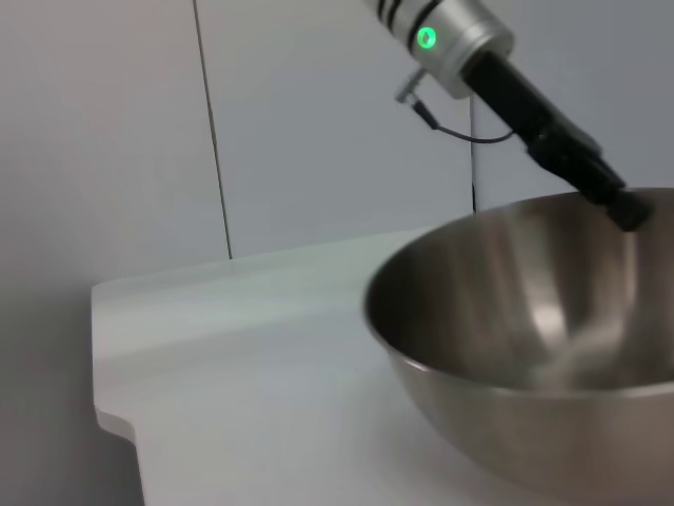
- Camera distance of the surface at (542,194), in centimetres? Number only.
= 88.5
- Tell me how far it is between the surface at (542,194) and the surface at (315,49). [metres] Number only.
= 0.373
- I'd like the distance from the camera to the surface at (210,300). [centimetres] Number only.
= 70.9
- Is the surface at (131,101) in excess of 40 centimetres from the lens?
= Yes.
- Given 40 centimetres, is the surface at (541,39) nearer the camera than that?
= No.
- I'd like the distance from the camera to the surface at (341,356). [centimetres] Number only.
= 52.3
